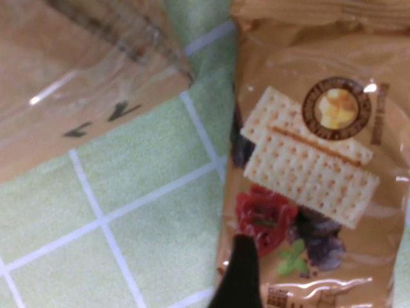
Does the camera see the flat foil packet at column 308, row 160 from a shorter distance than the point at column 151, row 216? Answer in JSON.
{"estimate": true}

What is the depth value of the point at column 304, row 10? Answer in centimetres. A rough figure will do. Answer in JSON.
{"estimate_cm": 13}

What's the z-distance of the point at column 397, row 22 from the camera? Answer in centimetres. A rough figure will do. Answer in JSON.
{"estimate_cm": 13}

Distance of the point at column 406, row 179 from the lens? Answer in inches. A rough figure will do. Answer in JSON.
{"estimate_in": 5}

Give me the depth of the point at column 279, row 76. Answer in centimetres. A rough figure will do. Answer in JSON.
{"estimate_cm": 13}

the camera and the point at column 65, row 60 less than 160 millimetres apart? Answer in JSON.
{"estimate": true}

